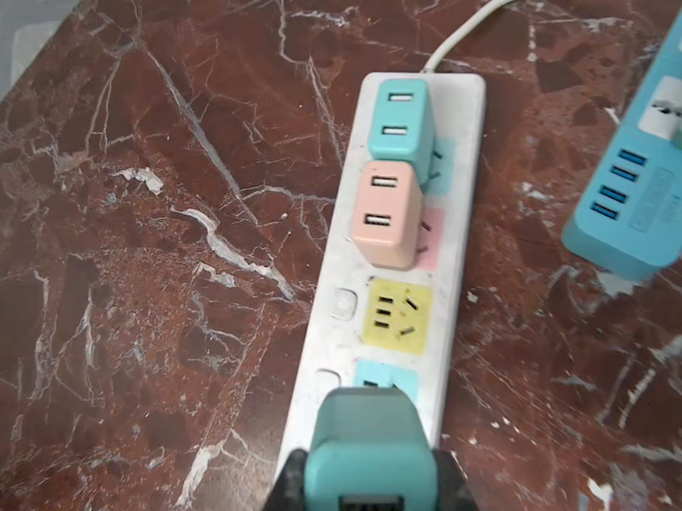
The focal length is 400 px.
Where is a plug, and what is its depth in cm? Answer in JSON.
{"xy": [371, 497], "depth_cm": 7.6}
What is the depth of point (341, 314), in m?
0.224
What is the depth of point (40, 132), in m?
0.379
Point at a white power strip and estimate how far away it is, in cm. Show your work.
Pixel: (463, 140)
Edges: (323, 260), (460, 289)
Size in the image = √((460 - 323)² + (289 - 260)²) = 140 px
Physical size ≈ 7.9 cm
Depth = focal length · physical size / size in the image = 400 · 7.9 / 140 = 22.6 cm
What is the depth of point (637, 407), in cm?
20.4
